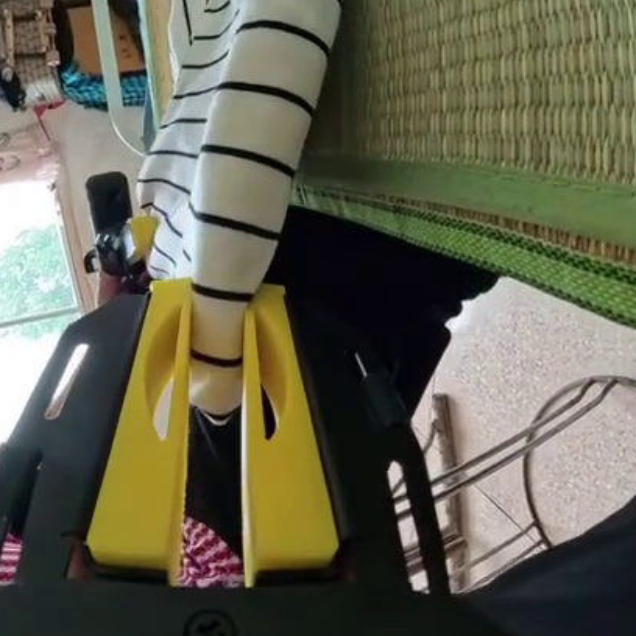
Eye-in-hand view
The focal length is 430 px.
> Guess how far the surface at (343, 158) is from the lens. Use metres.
That's 0.179 metres.
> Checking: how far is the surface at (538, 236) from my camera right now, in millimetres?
I'd estimate 108 millimetres.
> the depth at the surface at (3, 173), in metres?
About 1.843 metres.
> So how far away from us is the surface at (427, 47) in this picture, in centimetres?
12.3 centimetres, roughly.
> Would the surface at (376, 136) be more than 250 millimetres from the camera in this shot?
no
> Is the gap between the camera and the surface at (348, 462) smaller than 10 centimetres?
yes
